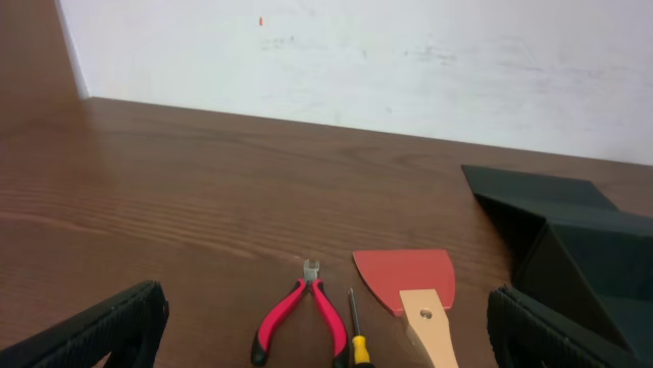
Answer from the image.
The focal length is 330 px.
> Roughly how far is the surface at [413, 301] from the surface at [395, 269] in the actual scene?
39 mm
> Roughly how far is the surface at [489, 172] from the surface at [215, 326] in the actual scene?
437 mm
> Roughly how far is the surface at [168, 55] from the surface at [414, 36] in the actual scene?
448 mm
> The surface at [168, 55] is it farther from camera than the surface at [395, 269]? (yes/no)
Yes
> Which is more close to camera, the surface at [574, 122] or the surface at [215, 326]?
The surface at [215, 326]
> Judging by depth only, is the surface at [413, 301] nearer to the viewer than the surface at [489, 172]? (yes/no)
Yes
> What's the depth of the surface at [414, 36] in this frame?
521 mm
